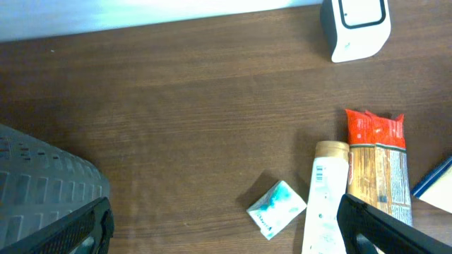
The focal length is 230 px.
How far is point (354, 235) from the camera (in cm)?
8.1
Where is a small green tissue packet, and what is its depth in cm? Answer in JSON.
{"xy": [280, 204], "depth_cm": 33.6}
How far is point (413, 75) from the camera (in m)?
0.419
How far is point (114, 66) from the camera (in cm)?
46.5
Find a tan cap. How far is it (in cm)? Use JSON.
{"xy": [328, 148], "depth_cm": 34.7}
